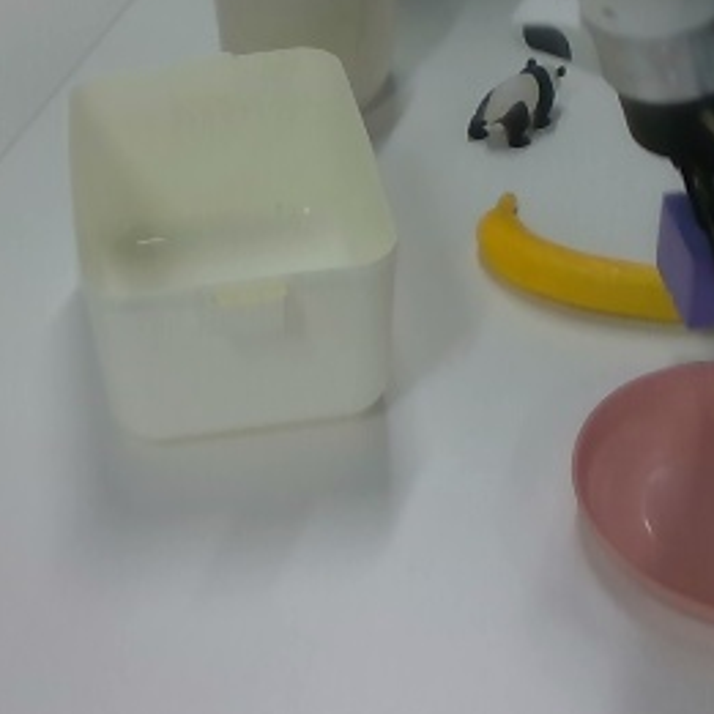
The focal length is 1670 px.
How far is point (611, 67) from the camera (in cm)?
85.4
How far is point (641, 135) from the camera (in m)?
0.897
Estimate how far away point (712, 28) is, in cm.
81.3
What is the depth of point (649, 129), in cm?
88.5
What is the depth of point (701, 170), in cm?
89.6
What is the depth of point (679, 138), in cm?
87.7
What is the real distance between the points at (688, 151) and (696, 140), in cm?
1.0
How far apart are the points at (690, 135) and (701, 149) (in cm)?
1.3
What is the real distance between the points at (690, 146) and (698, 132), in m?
0.011
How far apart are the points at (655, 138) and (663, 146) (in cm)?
0.6
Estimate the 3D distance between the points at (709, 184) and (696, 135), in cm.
3.7
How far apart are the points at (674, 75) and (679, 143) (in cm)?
5.9
